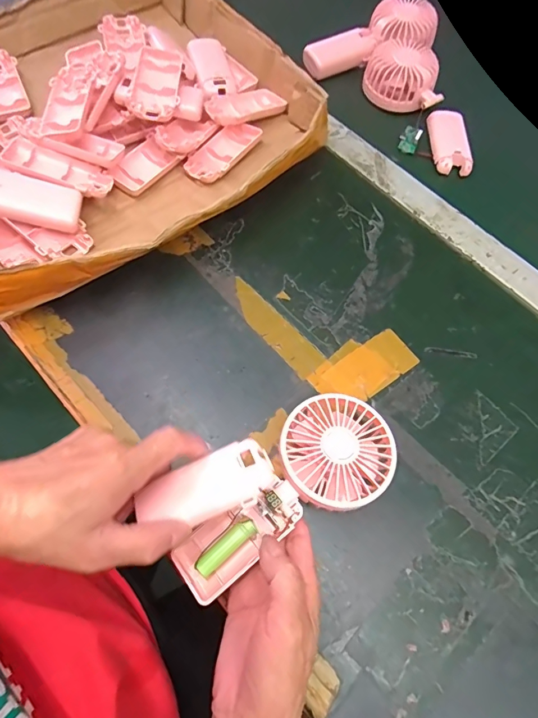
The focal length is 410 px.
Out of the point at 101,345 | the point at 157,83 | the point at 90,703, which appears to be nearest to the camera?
the point at 90,703

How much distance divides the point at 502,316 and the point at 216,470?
32.3 cm

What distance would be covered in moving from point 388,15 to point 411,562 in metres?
0.629

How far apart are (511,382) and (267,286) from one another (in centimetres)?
25.2

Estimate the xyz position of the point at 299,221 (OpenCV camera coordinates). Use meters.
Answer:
(0.033, -0.150, 0.449)

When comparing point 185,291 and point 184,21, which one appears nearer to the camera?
point 185,291

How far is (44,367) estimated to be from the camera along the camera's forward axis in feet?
1.230

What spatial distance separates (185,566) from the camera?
29.0 centimetres

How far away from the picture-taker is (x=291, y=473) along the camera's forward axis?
304 mm

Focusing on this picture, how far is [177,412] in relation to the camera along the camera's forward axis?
362mm

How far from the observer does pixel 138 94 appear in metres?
0.421

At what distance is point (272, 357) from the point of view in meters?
0.387

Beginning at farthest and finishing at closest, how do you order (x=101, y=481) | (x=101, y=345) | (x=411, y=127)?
(x=411, y=127)
(x=101, y=345)
(x=101, y=481)

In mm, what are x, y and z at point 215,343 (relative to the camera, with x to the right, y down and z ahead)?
(-50, -15, 388)

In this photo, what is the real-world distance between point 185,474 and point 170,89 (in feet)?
1.290

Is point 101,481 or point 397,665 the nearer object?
point 101,481

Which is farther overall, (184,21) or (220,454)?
(184,21)

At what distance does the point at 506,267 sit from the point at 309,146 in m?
0.240

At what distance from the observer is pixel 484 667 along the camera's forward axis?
0.303 metres

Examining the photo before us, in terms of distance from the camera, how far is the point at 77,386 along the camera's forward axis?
0.365 meters

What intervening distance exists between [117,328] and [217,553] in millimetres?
221

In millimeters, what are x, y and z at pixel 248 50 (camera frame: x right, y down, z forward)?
(-25, -370, 494)

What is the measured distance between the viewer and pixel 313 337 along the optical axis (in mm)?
398
